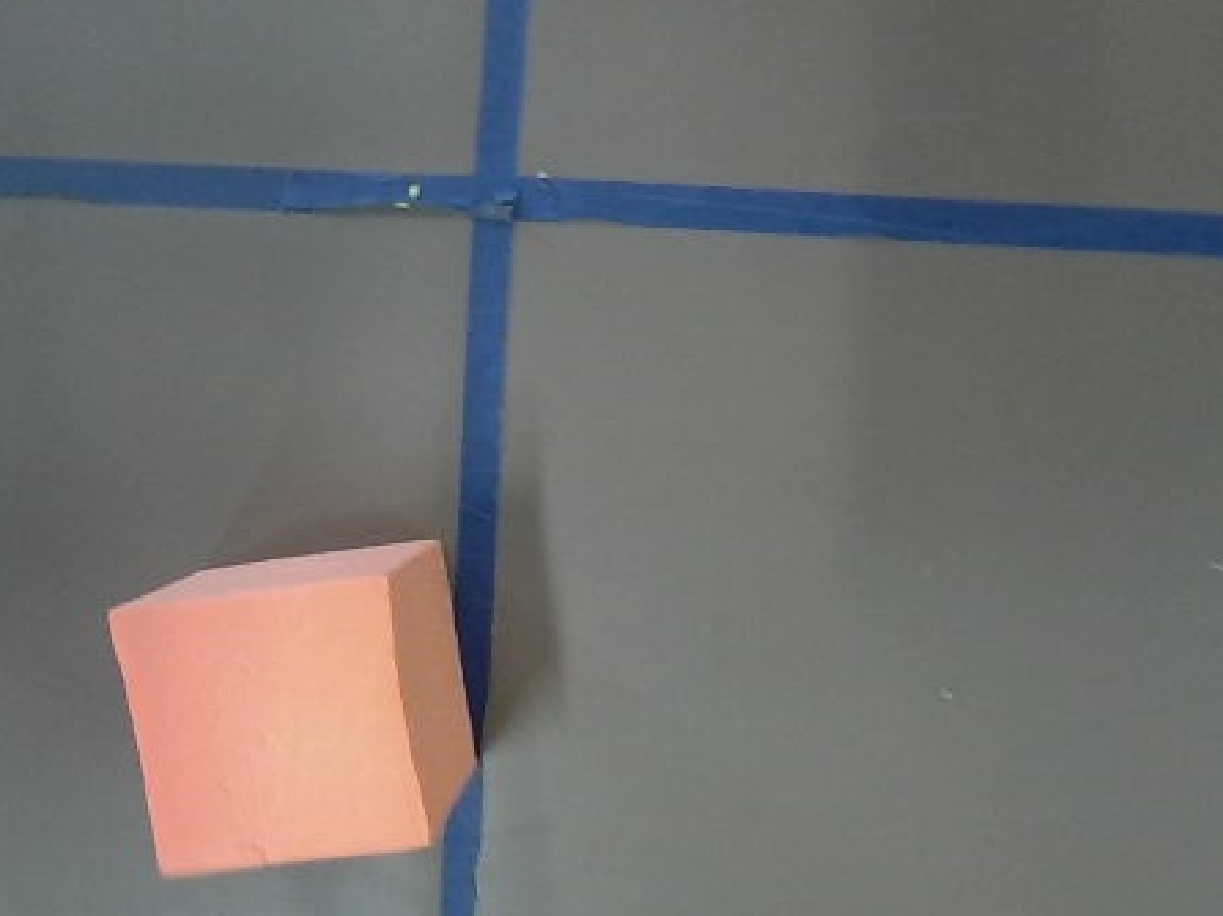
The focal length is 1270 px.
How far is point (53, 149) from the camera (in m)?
0.30
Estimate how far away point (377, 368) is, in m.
0.31
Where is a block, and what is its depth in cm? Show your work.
Location: (292, 684)
Opposite edges: (137, 735), (463, 687)
Size in pixels = √((463 - 137)² + (735 - 687)²) = 330 px
True size ≈ 7.5 cm
Depth = focal length · true size / size in pixels = 1270 · 7.5 / 330 = 28.9 cm
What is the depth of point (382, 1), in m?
0.29
